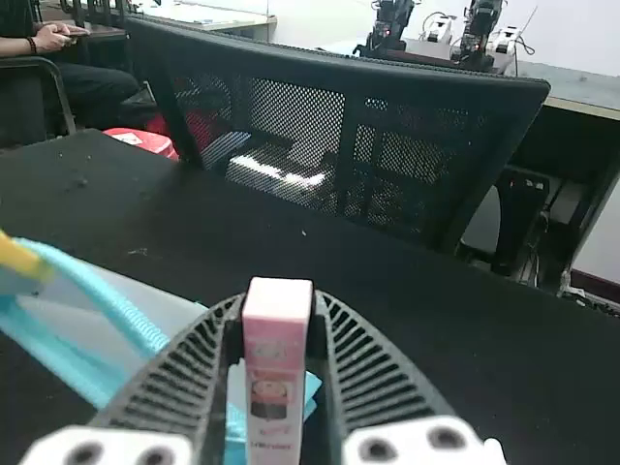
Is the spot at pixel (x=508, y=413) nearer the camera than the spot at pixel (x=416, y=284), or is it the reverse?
the spot at pixel (x=508, y=413)
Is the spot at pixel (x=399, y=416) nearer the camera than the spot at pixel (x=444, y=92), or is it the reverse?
the spot at pixel (x=399, y=416)
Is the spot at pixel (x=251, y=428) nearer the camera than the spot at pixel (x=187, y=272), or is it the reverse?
the spot at pixel (x=251, y=428)
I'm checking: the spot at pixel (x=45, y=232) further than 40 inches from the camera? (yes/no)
no
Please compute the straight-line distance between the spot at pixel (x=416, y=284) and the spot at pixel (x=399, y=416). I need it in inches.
13.7 inches
